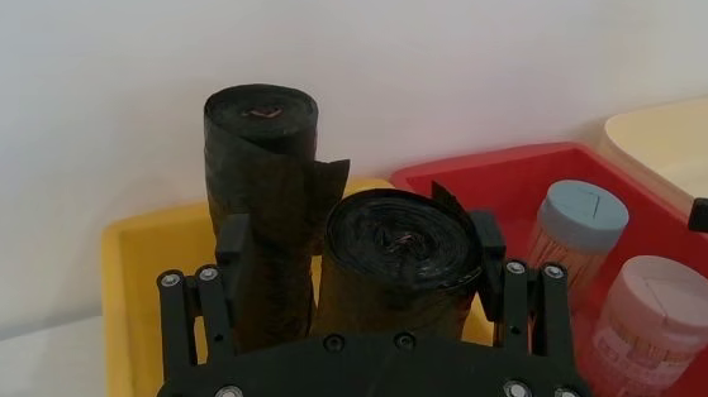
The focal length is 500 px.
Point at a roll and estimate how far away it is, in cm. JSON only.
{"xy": [402, 249], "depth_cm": 15.7}
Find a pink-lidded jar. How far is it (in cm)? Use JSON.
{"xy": [664, 310], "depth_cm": 25.6}
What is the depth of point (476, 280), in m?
0.15
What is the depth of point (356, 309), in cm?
15.4
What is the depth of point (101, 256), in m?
0.27
